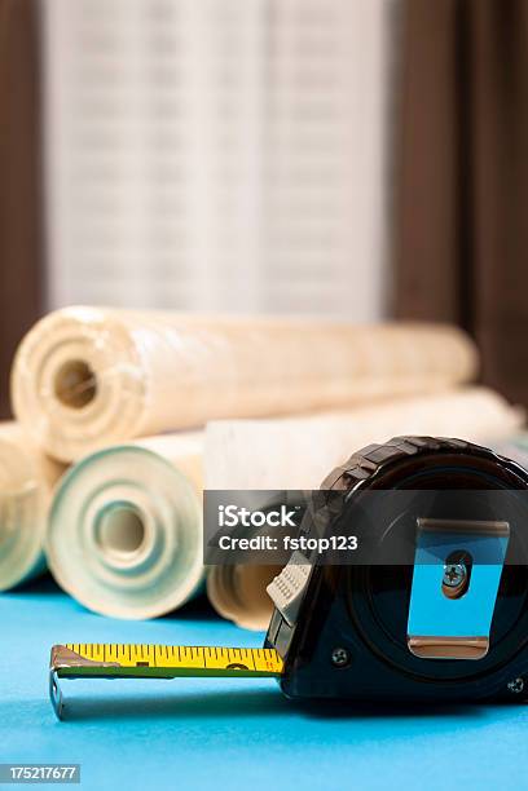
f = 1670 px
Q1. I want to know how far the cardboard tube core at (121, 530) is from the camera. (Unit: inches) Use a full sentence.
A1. The camera is separated from the cardboard tube core at (121, 530) by 28 in.

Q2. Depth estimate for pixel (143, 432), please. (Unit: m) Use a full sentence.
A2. From the viewpoint of this photo, pixel (143, 432) is 0.73 m away.

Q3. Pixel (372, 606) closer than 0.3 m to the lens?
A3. no

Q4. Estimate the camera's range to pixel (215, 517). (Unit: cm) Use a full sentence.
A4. Pixel (215, 517) appears at a camera distance of 62 cm.

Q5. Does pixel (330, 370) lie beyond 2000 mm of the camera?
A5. no

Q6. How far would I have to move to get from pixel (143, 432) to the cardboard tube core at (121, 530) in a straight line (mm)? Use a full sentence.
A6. Pixel (143, 432) and the cardboard tube core at (121, 530) are 45 mm apart.

